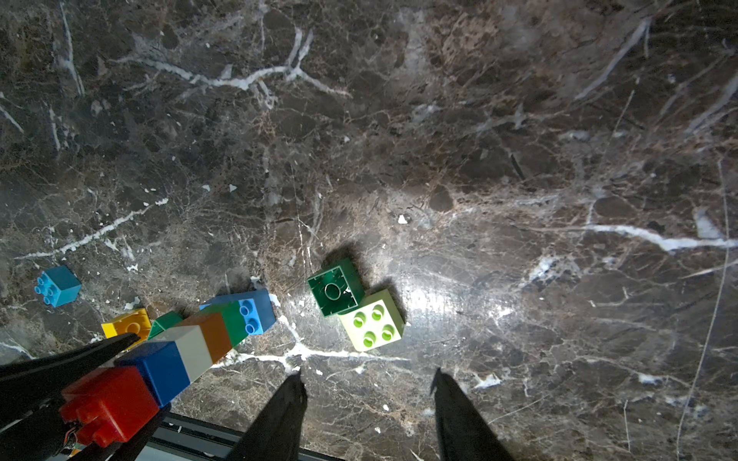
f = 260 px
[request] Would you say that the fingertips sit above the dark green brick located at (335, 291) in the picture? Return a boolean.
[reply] False
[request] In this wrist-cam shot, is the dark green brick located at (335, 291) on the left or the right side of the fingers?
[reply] left
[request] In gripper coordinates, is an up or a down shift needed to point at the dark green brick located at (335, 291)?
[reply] Down
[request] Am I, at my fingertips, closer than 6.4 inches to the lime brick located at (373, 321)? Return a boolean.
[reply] True
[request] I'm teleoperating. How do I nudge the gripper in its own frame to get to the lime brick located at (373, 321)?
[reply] 0.2 inches right / 2.0 inches down / 3.3 inches forward
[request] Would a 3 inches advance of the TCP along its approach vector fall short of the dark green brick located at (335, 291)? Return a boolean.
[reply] True
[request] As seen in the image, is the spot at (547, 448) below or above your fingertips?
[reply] Below
